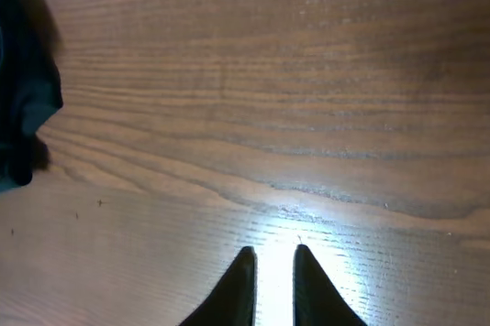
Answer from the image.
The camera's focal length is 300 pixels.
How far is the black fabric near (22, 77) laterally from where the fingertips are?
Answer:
Left 245 mm.
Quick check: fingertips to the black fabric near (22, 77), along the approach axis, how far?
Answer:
217 mm.
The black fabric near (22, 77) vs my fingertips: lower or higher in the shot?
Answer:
Higher.
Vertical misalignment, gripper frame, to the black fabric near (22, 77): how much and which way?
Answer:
Up 26 mm.
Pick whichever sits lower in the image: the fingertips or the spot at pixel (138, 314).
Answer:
The spot at pixel (138, 314).
